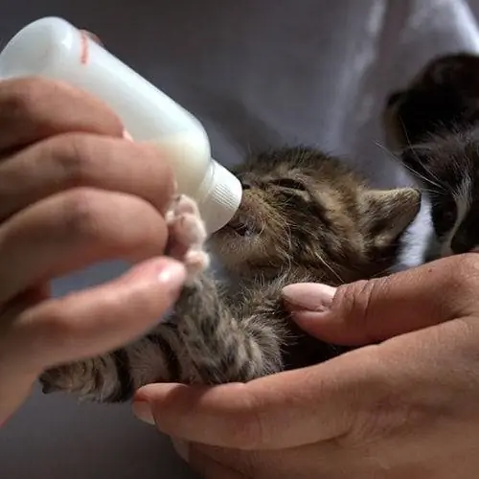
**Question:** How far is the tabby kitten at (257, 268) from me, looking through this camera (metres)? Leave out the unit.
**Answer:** 0.489

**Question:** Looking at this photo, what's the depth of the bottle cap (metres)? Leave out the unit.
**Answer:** 0.412

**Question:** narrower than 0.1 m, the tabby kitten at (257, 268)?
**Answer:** Yes

